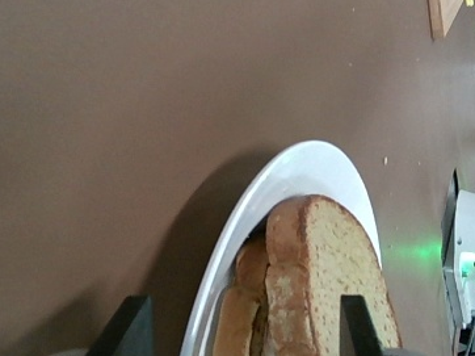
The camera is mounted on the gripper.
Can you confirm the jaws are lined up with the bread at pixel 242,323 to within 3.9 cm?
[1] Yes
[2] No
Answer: [1]
